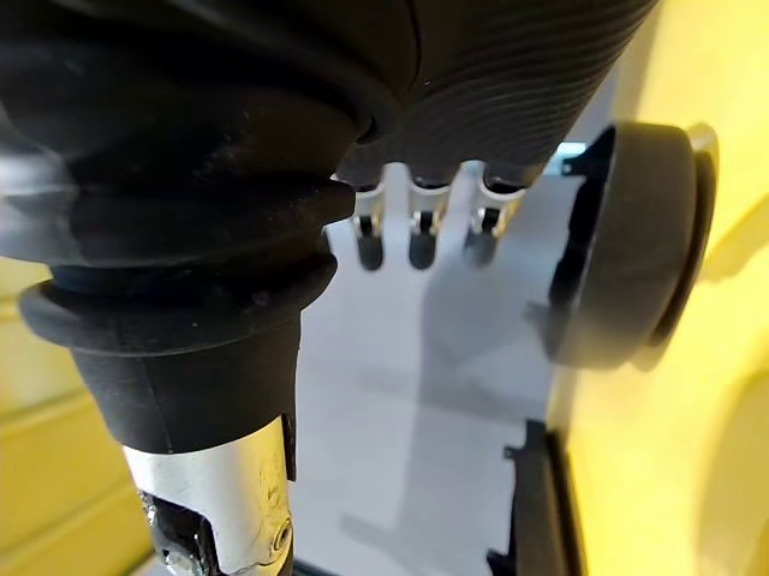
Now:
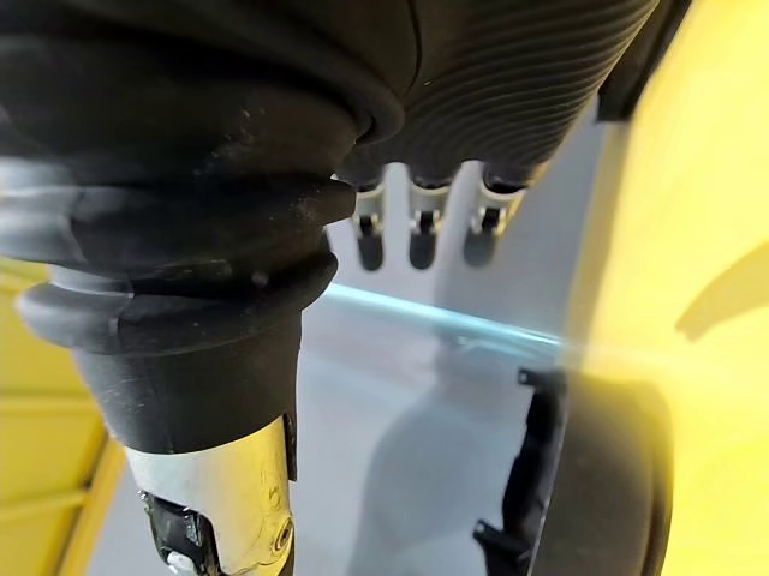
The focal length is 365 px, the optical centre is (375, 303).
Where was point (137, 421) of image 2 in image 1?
on the gripper
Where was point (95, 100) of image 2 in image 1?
on the gripper
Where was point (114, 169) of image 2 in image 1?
on the gripper
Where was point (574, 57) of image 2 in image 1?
on the gripper
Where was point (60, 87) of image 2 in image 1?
on the gripper
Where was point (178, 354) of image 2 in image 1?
on the gripper
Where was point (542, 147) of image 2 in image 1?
on the gripper
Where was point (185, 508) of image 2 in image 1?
moved
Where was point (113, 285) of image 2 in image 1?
on the gripper
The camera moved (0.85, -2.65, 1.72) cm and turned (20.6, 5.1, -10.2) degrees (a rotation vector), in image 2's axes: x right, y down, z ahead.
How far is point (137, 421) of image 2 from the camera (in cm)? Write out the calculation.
Same point in image 1: it moves with the camera, so can't triangulate
Depth: about 6.8 cm
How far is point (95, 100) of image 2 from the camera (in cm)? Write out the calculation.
Same point in image 1: it moves with the camera, so can't triangulate
Depth: about 3.9 cm
